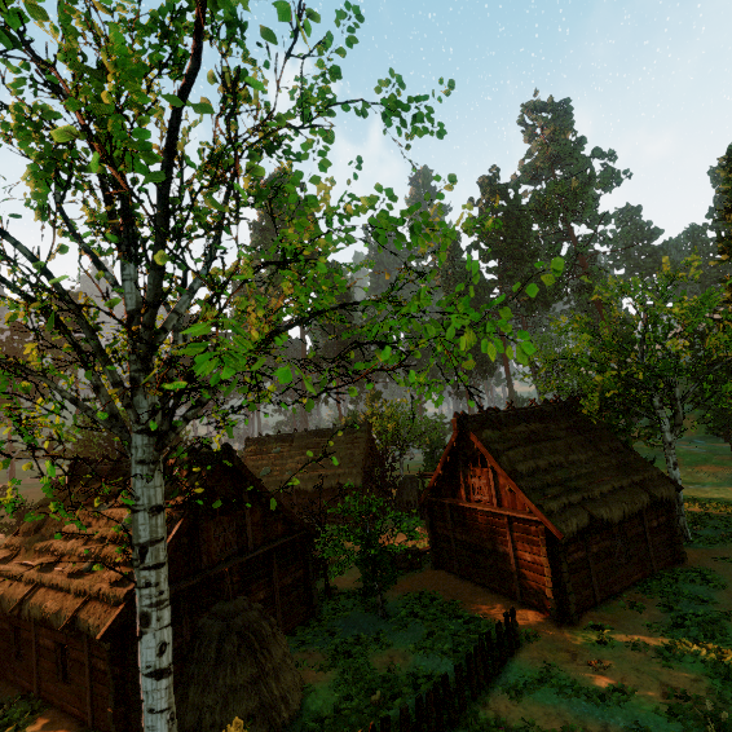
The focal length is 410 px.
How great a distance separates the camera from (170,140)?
18.0 ft

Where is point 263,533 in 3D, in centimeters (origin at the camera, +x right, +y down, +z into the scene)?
(-427, 699, 1720)

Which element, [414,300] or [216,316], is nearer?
[414,300]

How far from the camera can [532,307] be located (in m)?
60.9

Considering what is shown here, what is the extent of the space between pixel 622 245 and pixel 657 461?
50.8m

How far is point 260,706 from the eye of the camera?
10672mm

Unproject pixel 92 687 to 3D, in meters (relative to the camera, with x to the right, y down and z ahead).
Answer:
(-8.46, 9.97, 12.82)

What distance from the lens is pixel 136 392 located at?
7.77 meters

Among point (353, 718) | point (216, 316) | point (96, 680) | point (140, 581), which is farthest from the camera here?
point (96, 680)

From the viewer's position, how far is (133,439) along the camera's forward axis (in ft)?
25.6

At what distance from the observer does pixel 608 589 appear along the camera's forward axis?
16.2 m

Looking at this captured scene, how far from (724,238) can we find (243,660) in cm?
3557

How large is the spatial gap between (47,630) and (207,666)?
807 cm

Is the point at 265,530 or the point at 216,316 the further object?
the point at 265,530

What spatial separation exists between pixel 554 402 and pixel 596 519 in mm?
7572

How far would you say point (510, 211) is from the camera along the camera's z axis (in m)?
64.7

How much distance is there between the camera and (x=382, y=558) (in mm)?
17579

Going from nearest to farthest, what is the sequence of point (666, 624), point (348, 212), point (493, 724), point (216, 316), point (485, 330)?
1. point (485, 330)
2. point (216, 316)
3. point (348, 212)
4. point (493, 724)
5. point (666, 624)

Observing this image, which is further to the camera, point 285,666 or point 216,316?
point 285,666

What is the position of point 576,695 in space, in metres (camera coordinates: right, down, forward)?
(5.83, 9.14, 11.17)

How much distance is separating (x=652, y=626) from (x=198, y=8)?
64.0ft

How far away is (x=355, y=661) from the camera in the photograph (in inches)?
563

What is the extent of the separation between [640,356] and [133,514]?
79.6 feet
